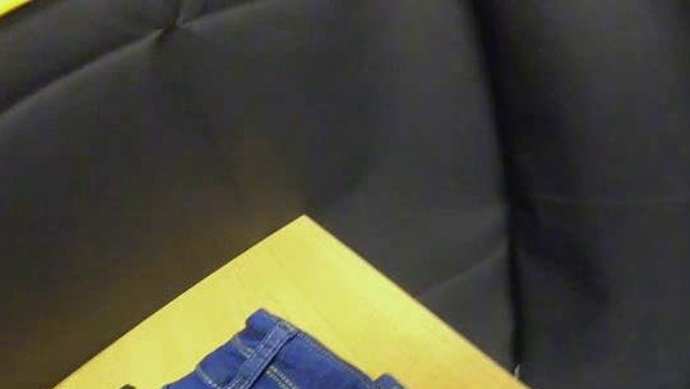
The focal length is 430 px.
Q1. What is the distance between the camera and pixel (18, 366)?
[1] 240mm [2] 124mm [3] 64mm [4] 33mm
A1. 1

Q2. What is the distance between the camera and pixel (150, 120)?
[1] 130mm [2] 275mm
A2. 2

Q3. What is the distance between the camera and pixel (679, 66)?
[1] 585mm [2] 321mm
A3. 2

Q4. What is the distance between the camera and pixel (584, 82)?
[1] 577mm [2] 401mm
A4. 2

Q5. What is the distance between the camera and pixel (633, 304)?
[1] 278mm [2] 169mm [3] 102mm [4] 457mm
A5. 4

Q6. What is the distance between the camera and pixel (122, 180)?
[1] 590mm [2] 274mm
A6. 2

Q7. What's the depth to pixel (71, 269)?
[1] 262mm [2] 122mm [3] 57mm
A7. 1

